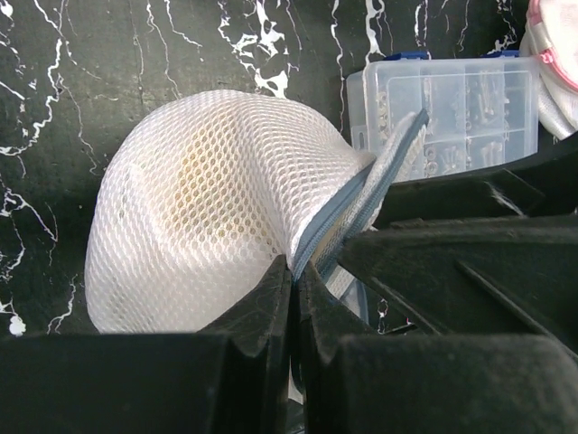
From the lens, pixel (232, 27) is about 285 mm away.
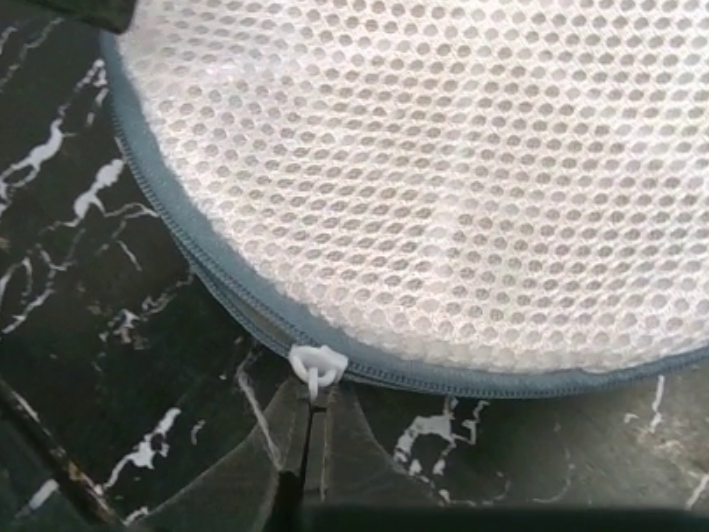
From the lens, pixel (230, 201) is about 145 mm away.
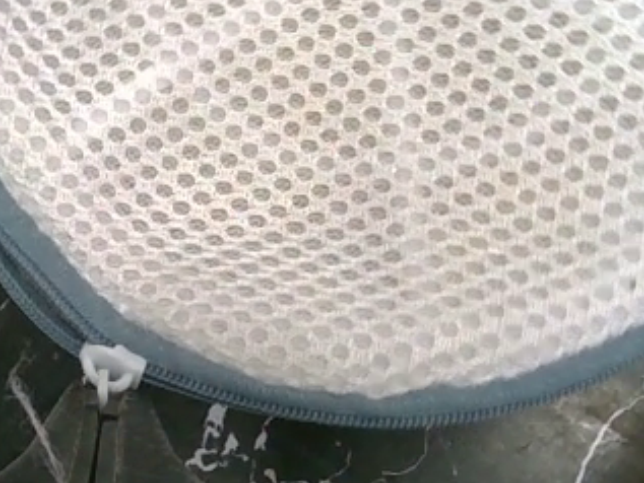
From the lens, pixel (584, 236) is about 138 mm away.
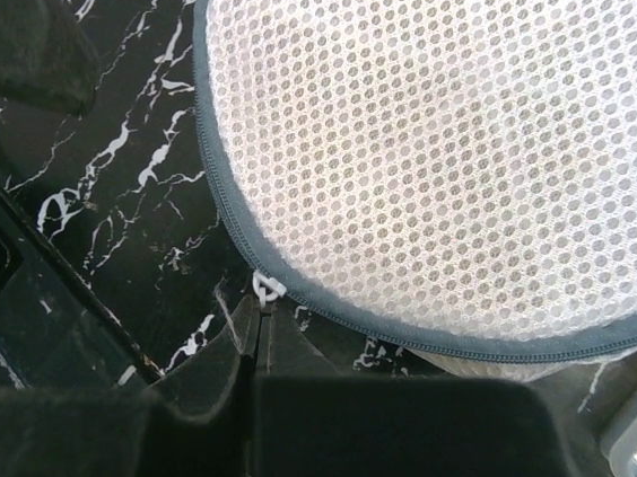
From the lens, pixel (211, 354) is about 94 mm away.
